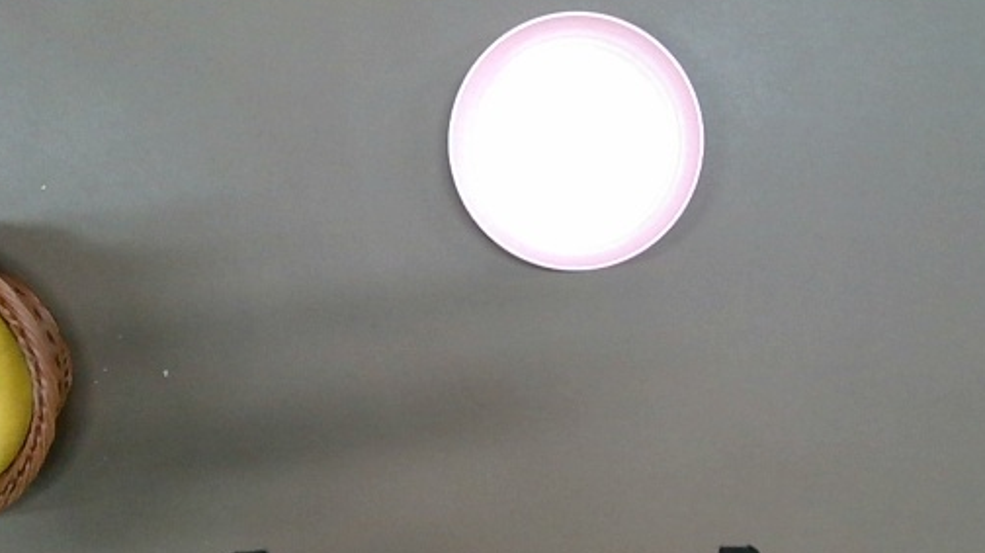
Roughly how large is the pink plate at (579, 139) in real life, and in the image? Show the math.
Physical size ≈ 19.7 cm
Opposite edges: (576, 12), (576, 270)
Size in the image = 270 − 12 = 258 px
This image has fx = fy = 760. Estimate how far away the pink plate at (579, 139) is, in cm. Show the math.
Depth = focal length × physical size / size in the image = 760 × 19.7 / 258 = 58.0 cm
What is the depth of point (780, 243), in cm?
61.5
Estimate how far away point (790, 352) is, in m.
0.629
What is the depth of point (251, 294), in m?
0.627
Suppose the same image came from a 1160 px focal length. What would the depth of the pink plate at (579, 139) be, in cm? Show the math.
Depth = focal length × physical size / size in the image = 1160 × 19.7 / 258 = 88.6 cm
